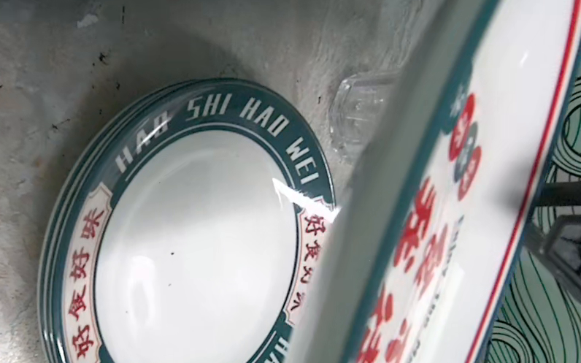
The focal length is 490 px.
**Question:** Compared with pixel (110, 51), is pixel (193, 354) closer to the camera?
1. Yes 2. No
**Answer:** 2. No

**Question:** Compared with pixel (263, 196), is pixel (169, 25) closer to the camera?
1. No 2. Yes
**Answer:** 2. Yes

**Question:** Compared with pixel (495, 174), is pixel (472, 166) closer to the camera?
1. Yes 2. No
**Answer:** 1. Yes

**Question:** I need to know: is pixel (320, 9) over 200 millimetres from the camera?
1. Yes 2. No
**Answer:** 1. Yes

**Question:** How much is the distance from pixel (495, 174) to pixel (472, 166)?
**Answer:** 26 millimetres

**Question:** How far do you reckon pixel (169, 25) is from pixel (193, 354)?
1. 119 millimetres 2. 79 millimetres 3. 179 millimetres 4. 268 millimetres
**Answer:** 3. 179 millimetres

